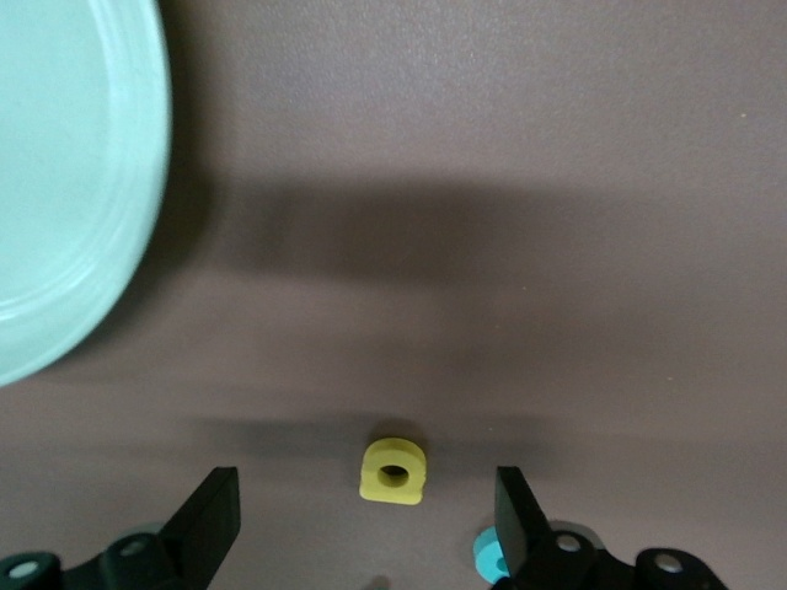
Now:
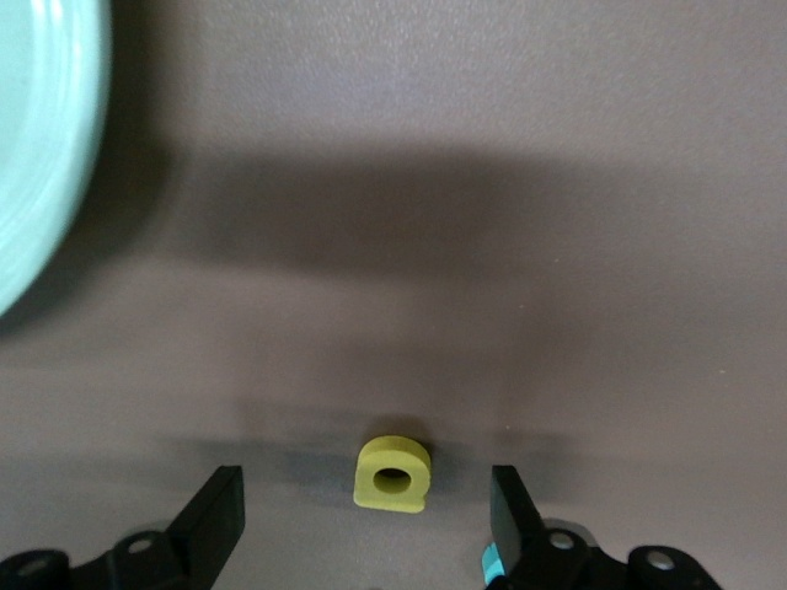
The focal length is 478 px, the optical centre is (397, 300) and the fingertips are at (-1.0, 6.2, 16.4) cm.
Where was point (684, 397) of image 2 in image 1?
[651, 391]
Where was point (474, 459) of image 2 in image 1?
[467, 449]
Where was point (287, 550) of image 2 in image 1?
[301, 539]
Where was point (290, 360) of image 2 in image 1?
[310, 364]
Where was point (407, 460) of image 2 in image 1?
[405, 458]
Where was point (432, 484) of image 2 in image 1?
[428, 478]
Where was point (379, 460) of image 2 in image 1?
[381, 458]
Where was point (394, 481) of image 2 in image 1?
[394, 476]
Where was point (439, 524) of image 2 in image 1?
[435, 514]
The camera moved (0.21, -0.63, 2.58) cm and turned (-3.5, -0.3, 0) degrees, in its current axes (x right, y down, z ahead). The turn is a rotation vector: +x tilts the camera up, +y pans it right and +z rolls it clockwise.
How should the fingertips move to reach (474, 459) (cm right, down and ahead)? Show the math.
Same point in image 1: (467, 449)
Lens distortion: small
Corrected for the turn = (467, 449) rotated by (3.5, 0.3, 0) degrees = (468, 418)
Parallax in y = 418 - 459 = -41 px
Pixels from centre = 418 - 300 = 118 px
Depth = (focal length * move down - pixels from centre * move ahead) / parallax = (478 * (-0.63) - 118 * 2.58) / (-41) = (-301.14 - 304.44) / (-41) = -605.58 / (-41) = 14.8 cm
Right of the camera = (x - centre x) * depth / focal length = (474 - 397) * 14.8 / 478 = 2.4 cm
Down from the camera = (y - centre y) * depth / focal length = (459 - 300) * 14.8 / 478 = 4.9 cm
From the fingertips = (right, down, depth) - fingertips = (2.4, 4.9, 14.8) - (-1.0, 6.2, 16.4) = (3.4, -1.3, -1.6) cm
Would closing now pinch that exact spot? maybe
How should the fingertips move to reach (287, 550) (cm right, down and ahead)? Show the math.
Same point in image 1: (301, 539)
Lens distortion: small
Corrected for the turn = (301, 539) rotated by (3.5, 0.3, 0) degrees = (306, 503)
Parallax in y = 503 - 550 = -47 px
Pixels from centre = 503 - 300 = 203 px
Depth = (focal length * move down - pixels from centre * move ahead) / parallax = (478 * (-0.63) - 203 * 2.58) / (-47) = (-301.14 - 523.74) / (-47) = -824.88 / (-47) = 17.6 cm
Right of the camera = (x - centre x) * depth / focal length = (287 - 397) * 17.6 / 478 = -4.1 cm
Down from the camera = (y - centre y) * depth / focal length = (550 - 300) * 17.6 / 478 = 9.2 cm
From the fingertips = (right, down, depth) - fingertips = (-4.1, 9.2, 17.6) - (-1.0, 6.2, 16.4) = (-3.1, 3.0, 1.2) cm
Would closing now pinch that exact spot? no
